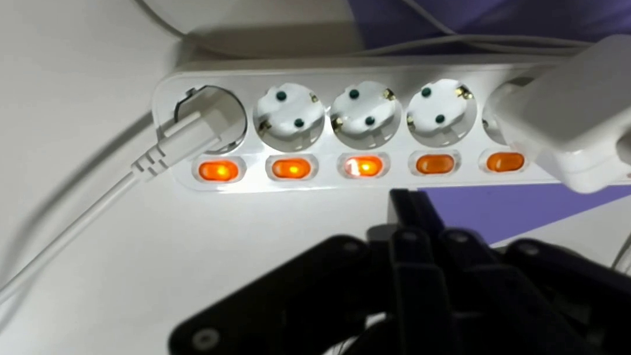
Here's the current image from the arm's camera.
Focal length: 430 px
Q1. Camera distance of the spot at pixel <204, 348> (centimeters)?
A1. ~8.4 centimeters

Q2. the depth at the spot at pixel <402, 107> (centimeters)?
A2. ~23.2 centimeters

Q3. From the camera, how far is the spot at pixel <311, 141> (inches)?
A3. ~9.7 inches

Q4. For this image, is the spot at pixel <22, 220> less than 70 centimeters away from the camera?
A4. yes

